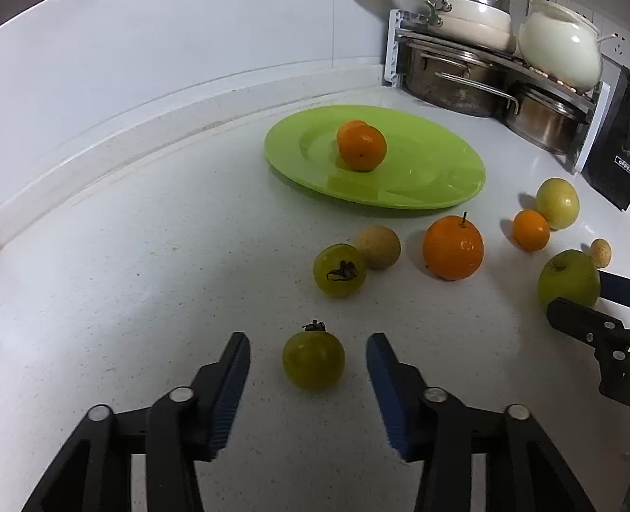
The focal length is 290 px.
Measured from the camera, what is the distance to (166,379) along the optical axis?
0.130 meters

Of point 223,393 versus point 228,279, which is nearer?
point 223,393

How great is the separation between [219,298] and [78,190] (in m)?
0.265

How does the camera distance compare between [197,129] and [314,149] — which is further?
[197,129]

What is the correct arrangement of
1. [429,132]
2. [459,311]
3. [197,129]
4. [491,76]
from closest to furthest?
[459,311]
[429,132]
[197,129]
[491,76]

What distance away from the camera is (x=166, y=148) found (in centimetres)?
31.5

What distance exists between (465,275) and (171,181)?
0.875ft

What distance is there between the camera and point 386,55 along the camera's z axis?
453 millimetres

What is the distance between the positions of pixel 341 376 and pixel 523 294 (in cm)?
14.2

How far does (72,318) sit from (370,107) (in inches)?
15.30

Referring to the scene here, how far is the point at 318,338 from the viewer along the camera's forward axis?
0.407 ft

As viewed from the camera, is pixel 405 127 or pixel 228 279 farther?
pixel 405 127

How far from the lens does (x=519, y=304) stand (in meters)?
0.163

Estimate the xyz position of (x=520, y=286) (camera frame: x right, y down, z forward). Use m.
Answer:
(0.148, 0.021, 0.173)

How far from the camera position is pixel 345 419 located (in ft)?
0.397

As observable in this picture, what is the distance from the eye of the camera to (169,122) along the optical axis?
30.4 cm

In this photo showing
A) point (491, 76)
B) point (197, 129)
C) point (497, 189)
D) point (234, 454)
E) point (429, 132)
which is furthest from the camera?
point (491, 76)

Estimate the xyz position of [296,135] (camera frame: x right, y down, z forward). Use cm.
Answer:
(-1.9, -12.6, 28.8)

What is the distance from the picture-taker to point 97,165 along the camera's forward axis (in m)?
0.265

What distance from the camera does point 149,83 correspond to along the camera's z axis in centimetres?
26.6

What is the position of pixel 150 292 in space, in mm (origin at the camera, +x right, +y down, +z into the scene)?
(-107, 23, 168)

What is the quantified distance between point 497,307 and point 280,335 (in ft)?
0.453

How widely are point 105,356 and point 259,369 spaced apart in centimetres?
9.7
